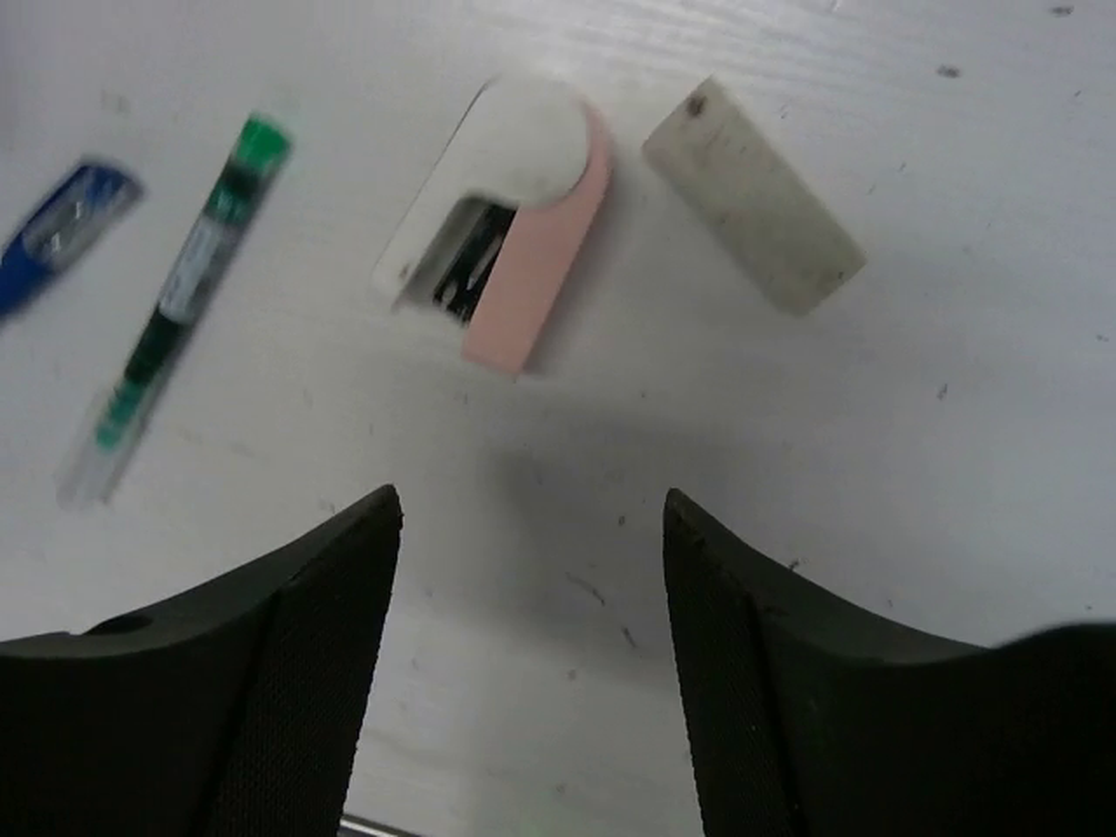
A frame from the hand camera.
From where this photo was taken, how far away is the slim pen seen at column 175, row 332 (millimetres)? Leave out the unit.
189
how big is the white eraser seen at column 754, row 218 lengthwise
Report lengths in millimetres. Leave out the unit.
53
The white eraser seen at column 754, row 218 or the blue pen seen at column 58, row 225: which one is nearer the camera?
white eraser
